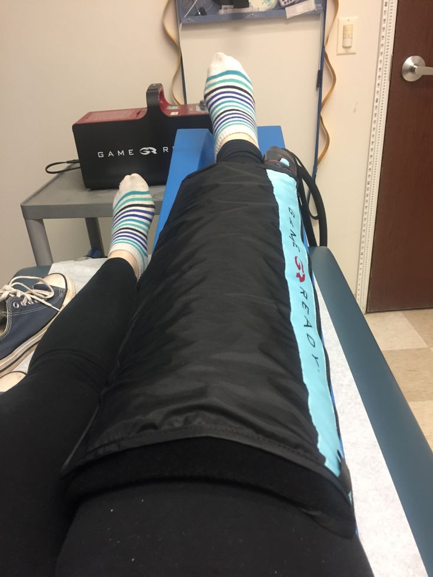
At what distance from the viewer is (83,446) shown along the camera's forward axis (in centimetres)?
37

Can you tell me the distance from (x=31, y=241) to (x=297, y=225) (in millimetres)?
777

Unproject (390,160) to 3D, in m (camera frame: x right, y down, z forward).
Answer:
(0.56, -0.41, 1.38)

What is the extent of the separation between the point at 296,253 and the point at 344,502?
34cm

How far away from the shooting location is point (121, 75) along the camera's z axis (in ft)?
4.25

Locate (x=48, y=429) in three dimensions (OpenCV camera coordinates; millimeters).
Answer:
(-186, 155, 479)

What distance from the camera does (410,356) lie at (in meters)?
1.41

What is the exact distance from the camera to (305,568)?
31 cm

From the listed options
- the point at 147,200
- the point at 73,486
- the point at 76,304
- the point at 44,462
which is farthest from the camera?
the point at 147,200

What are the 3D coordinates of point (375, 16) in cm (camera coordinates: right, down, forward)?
(44, -75, 119)

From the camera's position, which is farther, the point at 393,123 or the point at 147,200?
the point at 393,123

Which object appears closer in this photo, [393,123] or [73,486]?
[73,486]

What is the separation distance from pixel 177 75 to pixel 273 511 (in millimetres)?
1258

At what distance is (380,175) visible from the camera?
140 centimetres

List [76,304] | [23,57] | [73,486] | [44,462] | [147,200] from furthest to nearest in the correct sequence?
[23,57]
[147,200]
[76,304]
[44,462]
[73,486]

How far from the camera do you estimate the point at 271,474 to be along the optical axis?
33cm

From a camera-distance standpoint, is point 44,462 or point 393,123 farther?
point 393,123

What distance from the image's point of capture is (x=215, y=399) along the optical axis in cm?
35

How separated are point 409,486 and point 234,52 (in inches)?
46.5

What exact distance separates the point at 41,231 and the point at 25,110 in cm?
48

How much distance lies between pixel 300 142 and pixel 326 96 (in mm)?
146

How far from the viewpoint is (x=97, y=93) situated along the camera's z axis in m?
1.33

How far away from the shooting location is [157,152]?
43.8 inches
